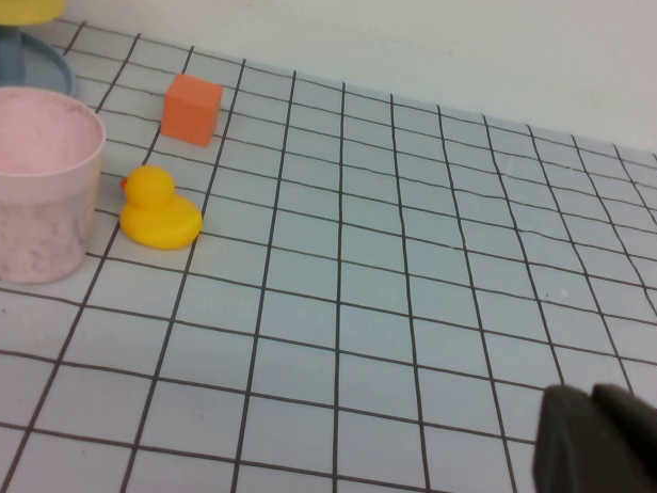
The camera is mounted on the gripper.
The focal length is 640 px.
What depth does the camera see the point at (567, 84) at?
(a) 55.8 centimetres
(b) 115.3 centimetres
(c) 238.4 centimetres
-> a
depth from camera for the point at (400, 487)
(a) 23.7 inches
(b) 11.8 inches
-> b
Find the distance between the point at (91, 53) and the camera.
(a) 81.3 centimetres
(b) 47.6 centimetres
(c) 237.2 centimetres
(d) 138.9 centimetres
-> b
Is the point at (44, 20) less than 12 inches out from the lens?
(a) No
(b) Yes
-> a
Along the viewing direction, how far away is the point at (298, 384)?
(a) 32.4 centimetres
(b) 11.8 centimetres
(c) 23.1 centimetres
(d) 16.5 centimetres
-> a
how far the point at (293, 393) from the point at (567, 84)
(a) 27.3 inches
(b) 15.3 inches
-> b
